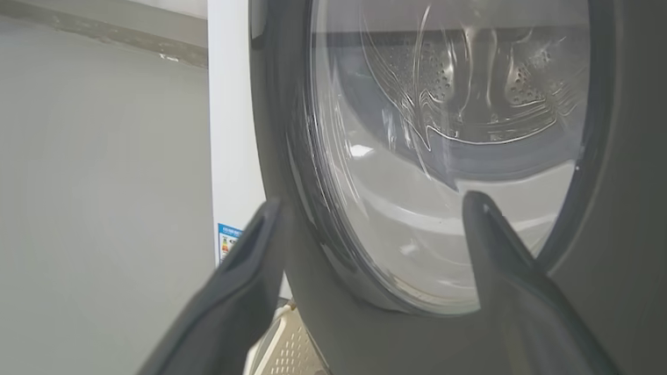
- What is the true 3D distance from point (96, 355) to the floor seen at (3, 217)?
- Roughly 33.9 cm
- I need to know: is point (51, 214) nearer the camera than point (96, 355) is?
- Nope
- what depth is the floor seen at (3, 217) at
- Roughly 77.8 cm
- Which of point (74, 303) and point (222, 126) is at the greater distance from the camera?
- Point (74, 303)
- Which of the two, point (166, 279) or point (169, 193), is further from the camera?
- Point (169, 193)
